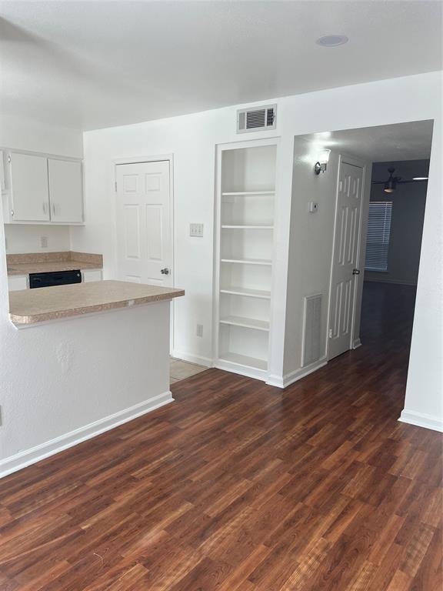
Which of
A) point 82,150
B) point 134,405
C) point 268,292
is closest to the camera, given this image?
point 134,405

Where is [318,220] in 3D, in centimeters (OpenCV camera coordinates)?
(92, -71, 415)

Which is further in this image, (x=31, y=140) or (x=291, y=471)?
(x=31, y=140)

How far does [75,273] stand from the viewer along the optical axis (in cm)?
509

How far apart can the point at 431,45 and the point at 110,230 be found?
3.70 meters

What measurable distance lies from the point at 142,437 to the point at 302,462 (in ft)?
3.55

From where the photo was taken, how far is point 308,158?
3.86 metres

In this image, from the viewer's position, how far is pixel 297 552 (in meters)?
1.99

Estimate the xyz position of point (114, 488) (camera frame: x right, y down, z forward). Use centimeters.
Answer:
(-59, 107, 244)

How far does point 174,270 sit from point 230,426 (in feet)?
6.33

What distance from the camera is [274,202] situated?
3.89m

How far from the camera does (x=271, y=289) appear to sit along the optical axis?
3.92m

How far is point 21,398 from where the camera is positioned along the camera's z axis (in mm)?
2553

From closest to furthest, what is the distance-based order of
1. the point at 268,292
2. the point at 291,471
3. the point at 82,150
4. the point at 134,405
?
the point at 291,471 → the point at 134,405 → the point at 268,292 → the point at 82,150

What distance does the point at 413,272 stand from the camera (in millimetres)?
10625

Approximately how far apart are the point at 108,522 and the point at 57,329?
44.8 inches

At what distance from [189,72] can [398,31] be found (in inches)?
52.2

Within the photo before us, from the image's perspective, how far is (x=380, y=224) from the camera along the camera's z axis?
11.0 meters

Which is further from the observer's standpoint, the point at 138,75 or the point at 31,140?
the point at 31,140

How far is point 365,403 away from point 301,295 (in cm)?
108

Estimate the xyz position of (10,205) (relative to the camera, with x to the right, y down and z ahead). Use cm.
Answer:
(-223, -96, 465)

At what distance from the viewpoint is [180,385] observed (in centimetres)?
394

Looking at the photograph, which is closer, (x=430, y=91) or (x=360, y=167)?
(x=430, y=91)
